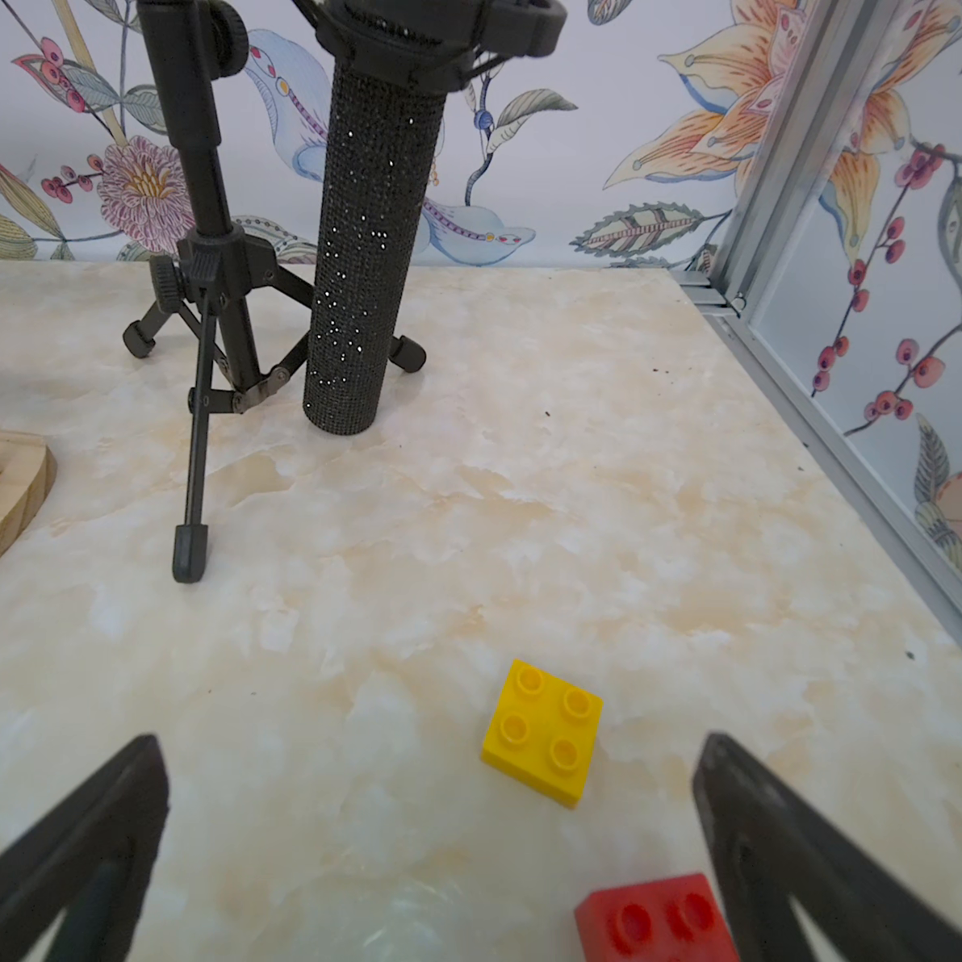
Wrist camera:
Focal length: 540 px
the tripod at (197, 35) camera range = 18 cm
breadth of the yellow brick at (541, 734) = 3 cm
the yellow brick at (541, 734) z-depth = 17 cm
